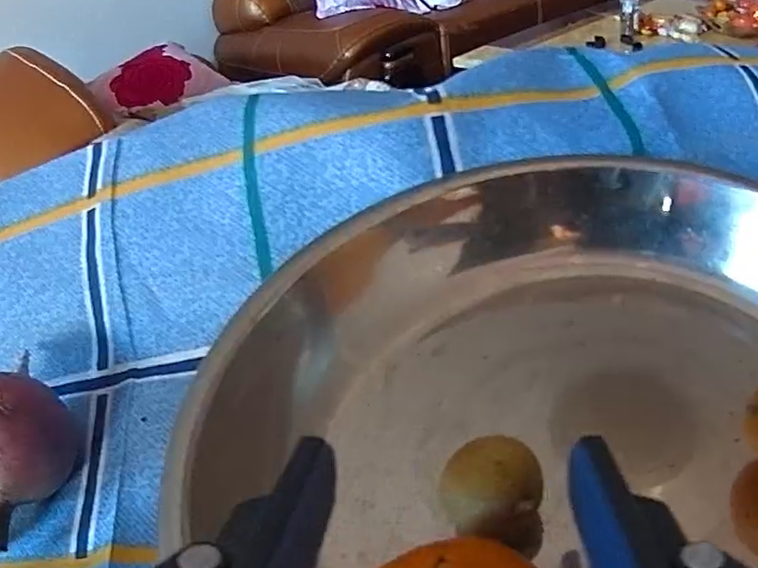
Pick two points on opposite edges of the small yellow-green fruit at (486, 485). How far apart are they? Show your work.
Actual size ≈ 2.9 cm
Edges: (445, 511), (535, 456)
Size in the image = √((535 − 445)² + (511 − 456)²) = 105 px
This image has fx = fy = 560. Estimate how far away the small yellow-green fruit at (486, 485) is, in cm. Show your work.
Depth = focal length × actual size ÷ size in the image = 560 × 2.9 ÷ 105 = 15.5 cm
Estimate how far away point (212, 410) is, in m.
0.14
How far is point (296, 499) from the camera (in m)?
0.09
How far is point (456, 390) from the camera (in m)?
0.18
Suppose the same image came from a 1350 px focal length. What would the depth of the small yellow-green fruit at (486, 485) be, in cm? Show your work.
Depth = focal length × actual size ÷ size in the image = 1350 × 2.9 ÷ 105 = 37.3 cm
